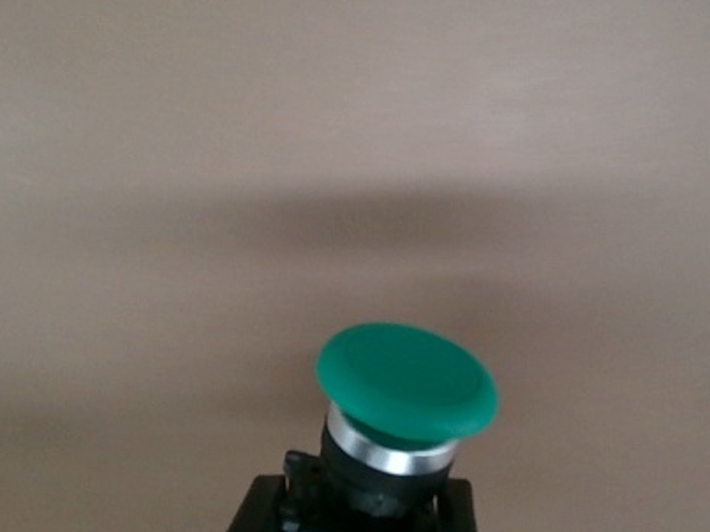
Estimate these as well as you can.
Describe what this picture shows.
A round green mushroom-shaped top with a silver ring sits on a black base at the bottom of the picture, in front of a plain, blurry beige-brown surface with soft shadows.

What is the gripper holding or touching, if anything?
I can't tell for sure, because the green-topped object sits on black parts at the bottom edge that may be the gripper or just its mount.

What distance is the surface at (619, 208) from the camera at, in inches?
Around 12.1 inches

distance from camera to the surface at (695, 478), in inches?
Around 12.8 inches

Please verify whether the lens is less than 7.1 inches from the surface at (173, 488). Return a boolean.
False

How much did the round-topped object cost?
I can't tell its price from the photo.

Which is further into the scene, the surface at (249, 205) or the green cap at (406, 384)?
The surface at (249, 205)

